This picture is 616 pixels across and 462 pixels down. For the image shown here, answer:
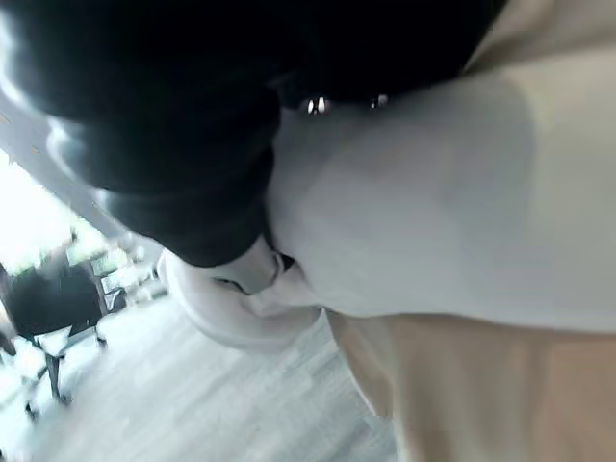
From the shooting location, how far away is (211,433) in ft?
2.976

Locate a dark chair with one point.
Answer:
[54,307]

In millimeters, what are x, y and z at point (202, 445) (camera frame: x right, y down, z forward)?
(-269, 585, 898)

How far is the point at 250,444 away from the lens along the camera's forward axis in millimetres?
821

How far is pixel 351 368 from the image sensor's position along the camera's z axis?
0.862ft

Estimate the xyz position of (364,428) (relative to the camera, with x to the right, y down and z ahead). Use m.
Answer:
(0.163, 0.419, 0.701)

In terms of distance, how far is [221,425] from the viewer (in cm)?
90.6

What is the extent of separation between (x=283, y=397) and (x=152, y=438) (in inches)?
20.39

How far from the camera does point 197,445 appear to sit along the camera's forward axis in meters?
0.907

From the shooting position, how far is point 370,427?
2.278 feet

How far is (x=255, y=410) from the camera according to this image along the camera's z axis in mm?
879

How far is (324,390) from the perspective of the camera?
0.808 meters
